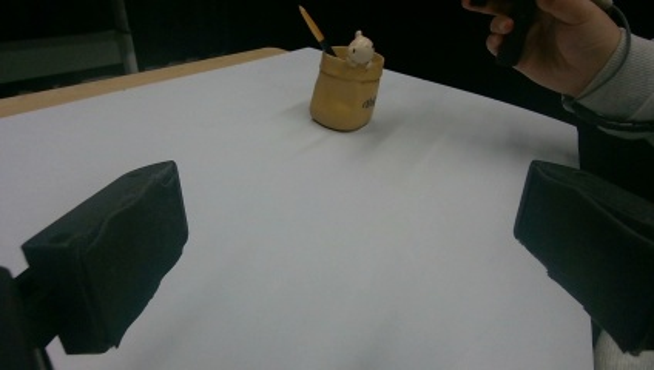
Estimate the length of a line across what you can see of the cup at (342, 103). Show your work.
True size ≈ 7.2 cm
Opposite edges: (337, 130), (350, 65)
Apparent size = √((350 - 337)² + (130 - 65)²) = 66 px
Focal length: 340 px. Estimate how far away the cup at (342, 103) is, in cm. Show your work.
Distance = focal length × true size / apparent size = 340 × 7.2 / 66 = 37.1 cm
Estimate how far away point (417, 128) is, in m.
0.43
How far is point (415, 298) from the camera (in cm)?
20.9
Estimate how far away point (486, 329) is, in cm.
19.7
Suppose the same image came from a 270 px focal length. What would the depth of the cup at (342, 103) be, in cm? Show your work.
Distance = focal length × true size / apparent size = 270 × 7.2 / 66 = 29.5 cm
